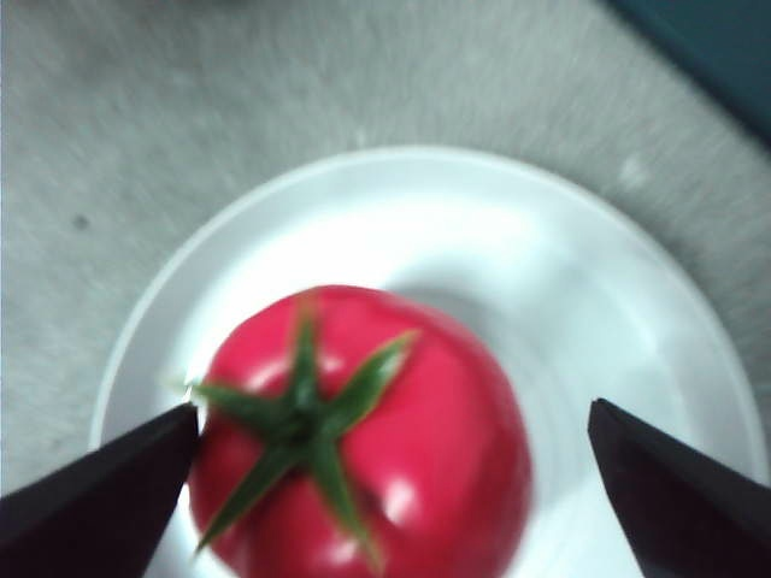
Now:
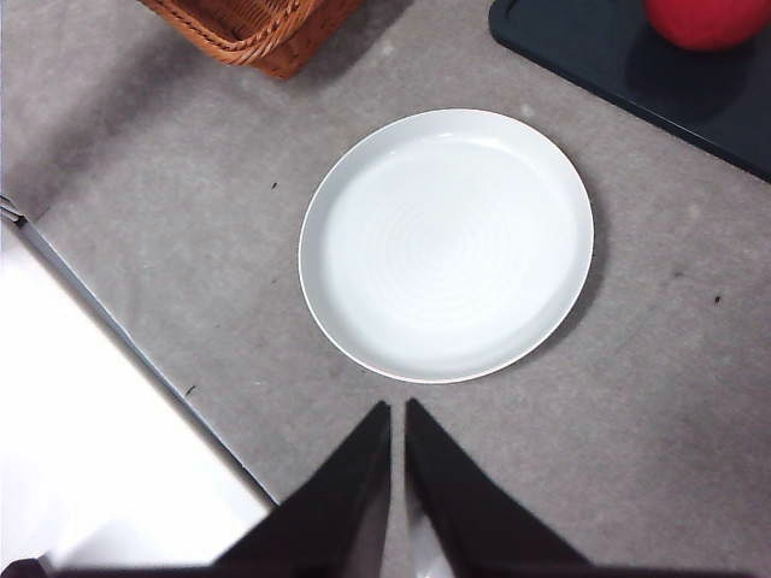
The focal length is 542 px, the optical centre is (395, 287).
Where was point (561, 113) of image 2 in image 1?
[706, 192]
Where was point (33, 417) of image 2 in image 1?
out of view
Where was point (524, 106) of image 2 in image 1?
[628, 156]
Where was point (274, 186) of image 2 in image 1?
[79, 221]
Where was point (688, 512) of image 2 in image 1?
out of view
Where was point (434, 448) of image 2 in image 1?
on the gripper
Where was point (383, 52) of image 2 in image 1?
out of view
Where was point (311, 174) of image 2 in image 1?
[159, 213]
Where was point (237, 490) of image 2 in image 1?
out of view
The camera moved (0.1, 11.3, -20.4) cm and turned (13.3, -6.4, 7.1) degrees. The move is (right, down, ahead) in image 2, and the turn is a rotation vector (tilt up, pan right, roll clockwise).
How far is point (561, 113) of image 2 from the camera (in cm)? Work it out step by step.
In image 1: (706, 192)
Lens distortion: small
Corrected for the turn = (706, 192) rotated by (-13.3, 6.4, -7.1) degrees = (777, 273)
Parallax in x = 777 − 561 = 216 px
Pixels from centre = 777 − 395 = 382 px
Depth = (focal length × move right − pixels from centre × move ahead) ÷ parallax = (542 × 0.1 − 382 × (-20.4)) ÷ 216 = (54.2 − (-7792.8)) ÷ 216 = 7847 ÷ 216 = 36.3 cm
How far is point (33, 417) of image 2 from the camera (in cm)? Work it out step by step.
In image 1: out of view, so can't triangulate
Depth by eye ≈ 39.4 cm
